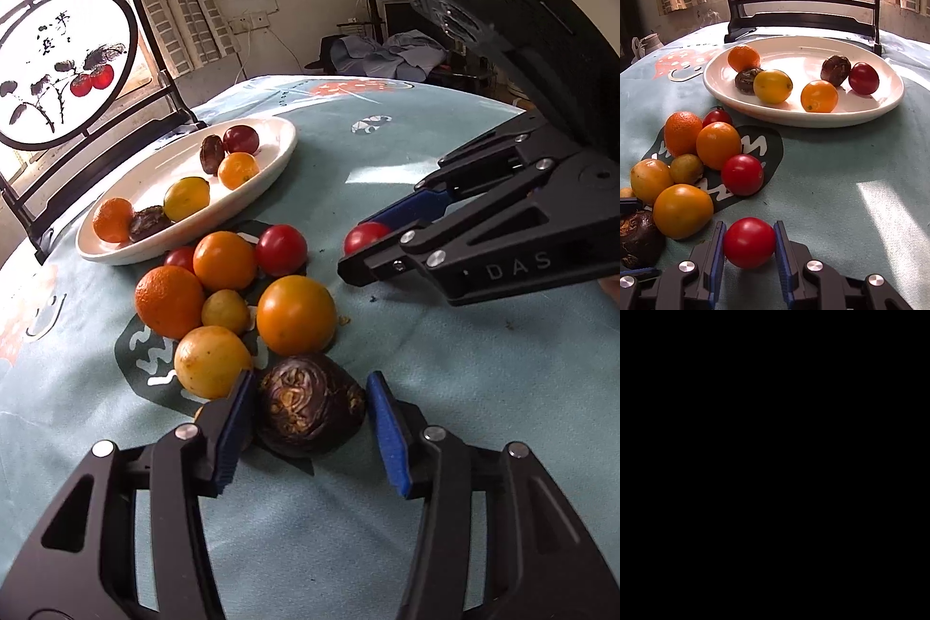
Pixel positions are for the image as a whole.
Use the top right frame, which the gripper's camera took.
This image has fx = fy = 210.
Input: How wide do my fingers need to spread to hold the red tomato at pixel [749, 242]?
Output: 0.028 meters
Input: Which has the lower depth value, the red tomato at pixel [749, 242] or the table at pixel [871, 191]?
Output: the red tomato
